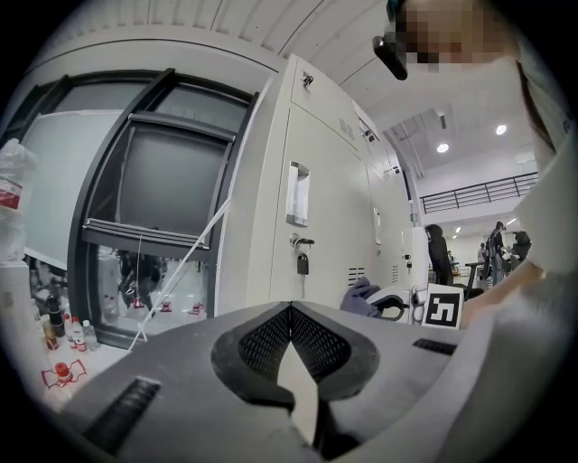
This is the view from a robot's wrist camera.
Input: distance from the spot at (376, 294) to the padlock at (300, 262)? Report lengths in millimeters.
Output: 212 mm
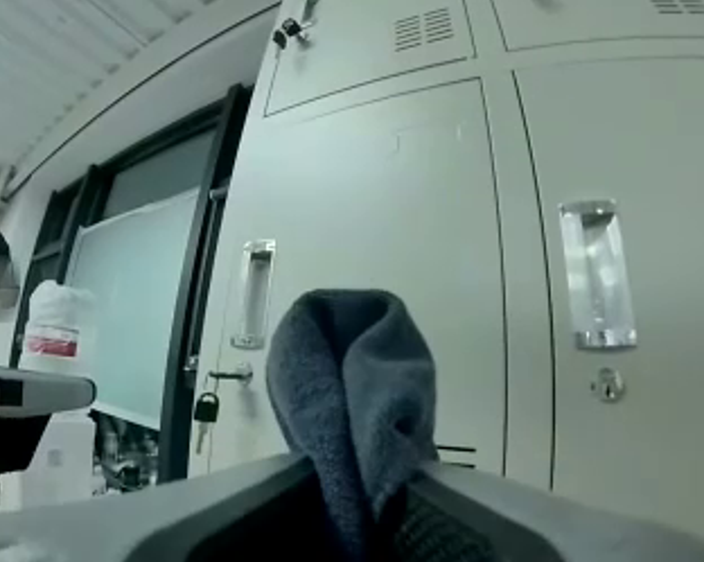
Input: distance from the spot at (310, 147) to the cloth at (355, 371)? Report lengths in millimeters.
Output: 305 mm
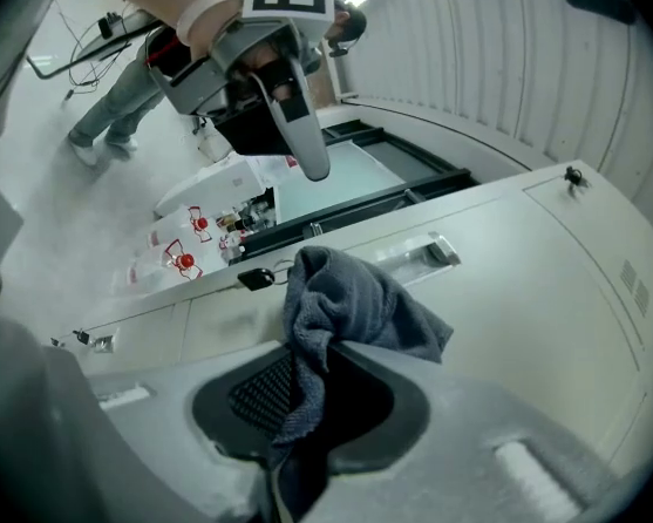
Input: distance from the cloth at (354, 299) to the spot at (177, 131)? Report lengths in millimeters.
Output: 2645 mm
